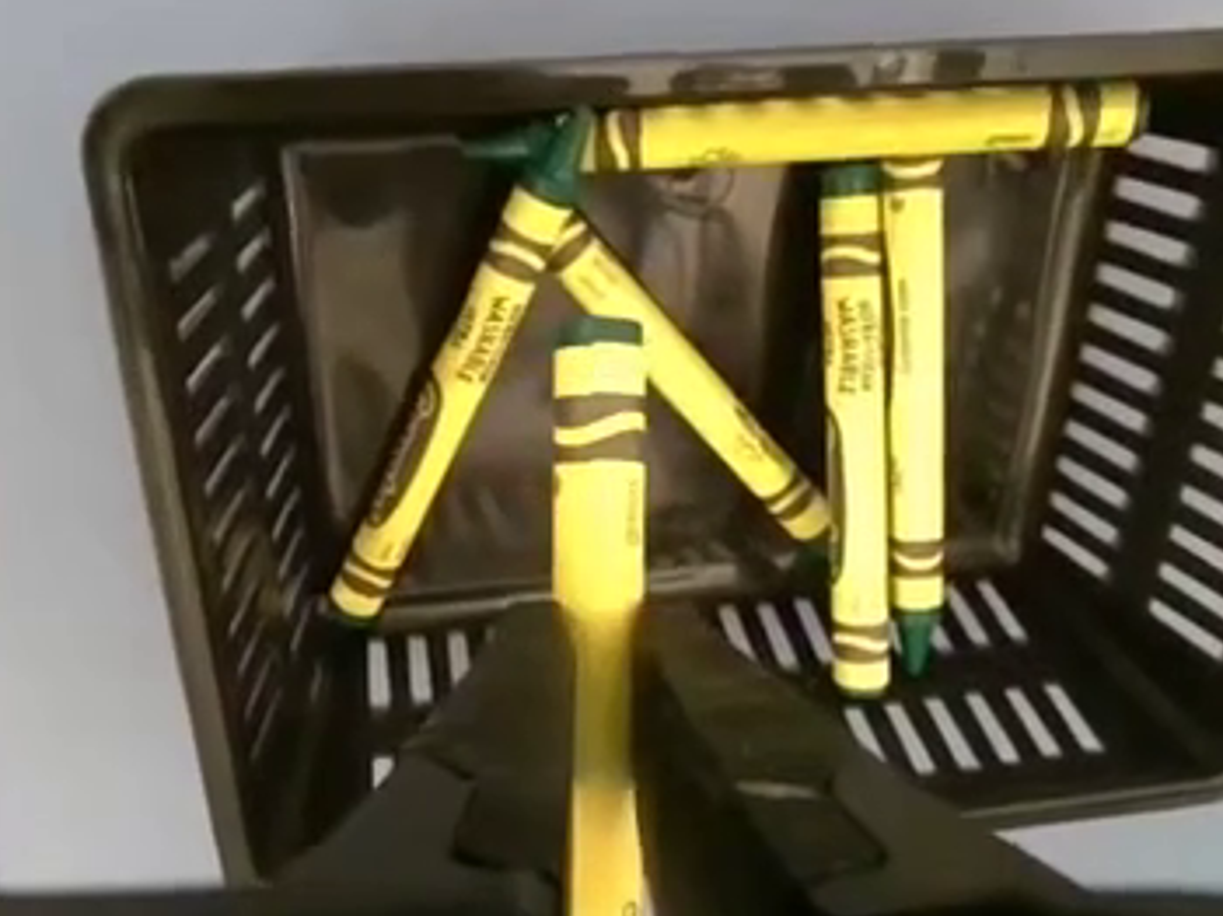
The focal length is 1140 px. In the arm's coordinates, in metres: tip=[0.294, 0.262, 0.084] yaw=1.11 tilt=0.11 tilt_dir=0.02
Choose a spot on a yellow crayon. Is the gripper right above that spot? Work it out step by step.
Yellow crayon: pixel (599, 351)
Going straight down, the gripper lands at: (551, 359)
Gap right in the image ≈ -0.002 m
Gap up in the image ≈ 0.029 m
Image right, in the arm's axes = (cos(yaw), sin(yaw)) = (cos(1.11), sin(1.11)) = (0.445, 0.896)
Image up, in the arm's axes = (-sin(yaw), cos(yaw)) = (-0.896, 0.445)
Move = gap right × image right + gap up × image up = -0.002 × (0.445, 0.896) + 0.029 × (-0.896, 0.445) = (-0.027, 0.011) m
New position = tip + move = (0.294, 0.262) + (-0.027, 0.011) = (0.267, 0.273) m
Length of the move = √((-0.027)² + 0.011²) = 0.029 m
Lined up (within 0.02 m)? 0.029 ≥ 0.02, so no
